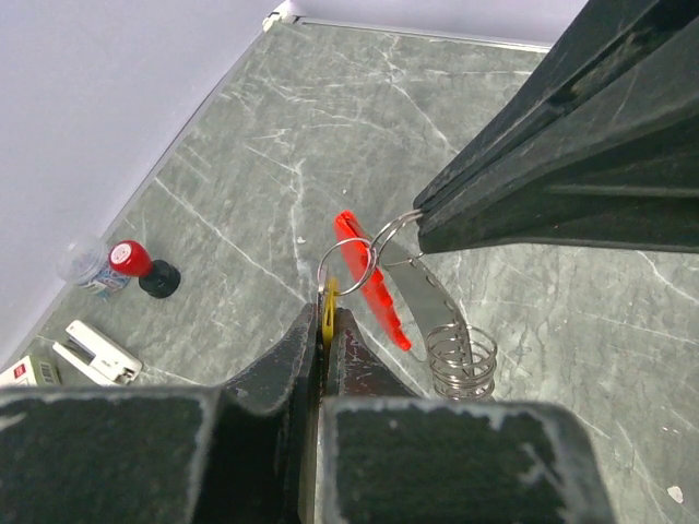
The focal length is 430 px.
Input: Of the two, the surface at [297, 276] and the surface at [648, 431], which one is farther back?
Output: surface at [297, 276]
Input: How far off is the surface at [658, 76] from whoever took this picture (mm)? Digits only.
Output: 74
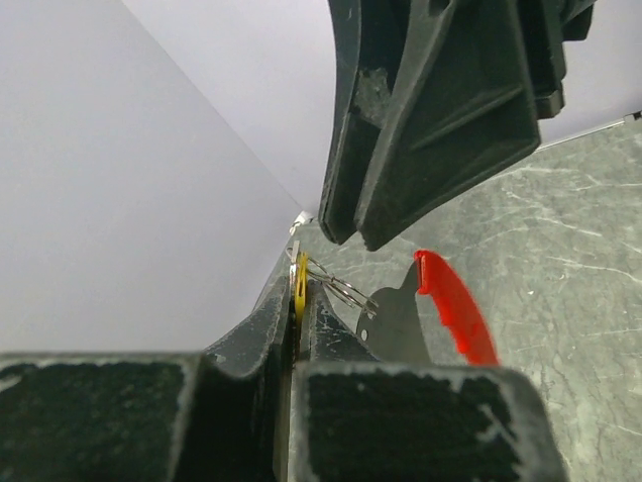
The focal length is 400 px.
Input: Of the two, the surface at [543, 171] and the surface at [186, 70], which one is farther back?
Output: surface at [186, 70]
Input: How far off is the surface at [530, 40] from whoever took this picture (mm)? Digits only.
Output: 145
